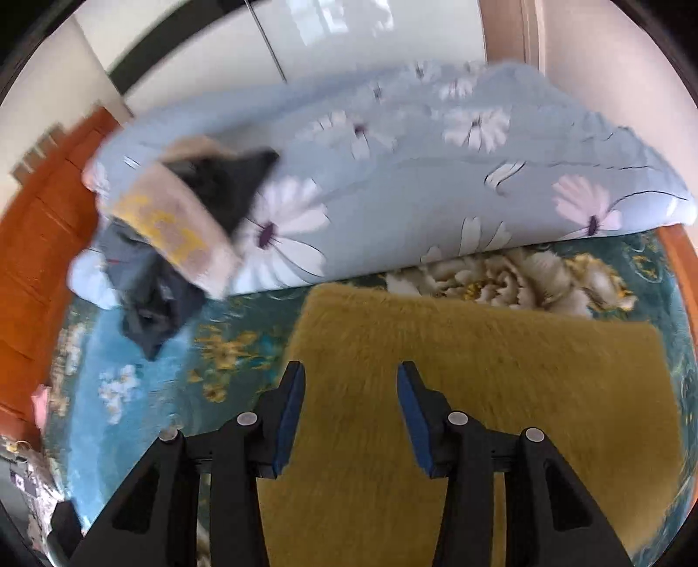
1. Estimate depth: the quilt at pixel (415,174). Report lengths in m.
approximately 0.336 meters
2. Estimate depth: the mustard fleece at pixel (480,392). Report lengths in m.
approximately 0.124 meters
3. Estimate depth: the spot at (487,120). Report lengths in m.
approximately 0.388 meters
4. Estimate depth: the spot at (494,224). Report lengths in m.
approximately 0.269 meters
